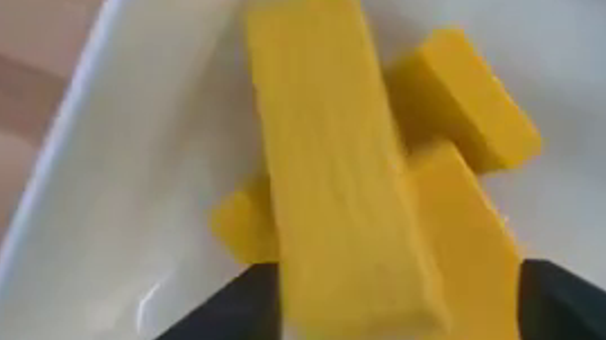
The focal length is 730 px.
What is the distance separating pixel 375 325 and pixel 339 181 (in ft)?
0.081

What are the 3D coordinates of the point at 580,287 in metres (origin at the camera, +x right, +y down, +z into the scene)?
(0.036, 0.015, 0.093)

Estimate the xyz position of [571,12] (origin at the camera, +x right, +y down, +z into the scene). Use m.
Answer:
(0.063, -0.037, 0.167)

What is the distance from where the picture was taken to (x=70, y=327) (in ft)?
0.586

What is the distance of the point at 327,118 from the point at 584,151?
0.078 m

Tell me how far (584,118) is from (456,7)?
0.133ft

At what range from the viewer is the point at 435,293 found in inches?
4.39

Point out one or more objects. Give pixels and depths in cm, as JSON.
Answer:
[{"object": "yellow bar", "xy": [336, 210], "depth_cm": 11.9}]

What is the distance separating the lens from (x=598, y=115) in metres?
0.170

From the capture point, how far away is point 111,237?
0.176 m

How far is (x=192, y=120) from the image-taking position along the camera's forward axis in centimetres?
17.3

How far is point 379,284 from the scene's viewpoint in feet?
0.368

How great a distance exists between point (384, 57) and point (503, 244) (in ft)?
0.171

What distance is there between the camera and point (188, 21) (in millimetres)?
168

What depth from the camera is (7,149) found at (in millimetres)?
174
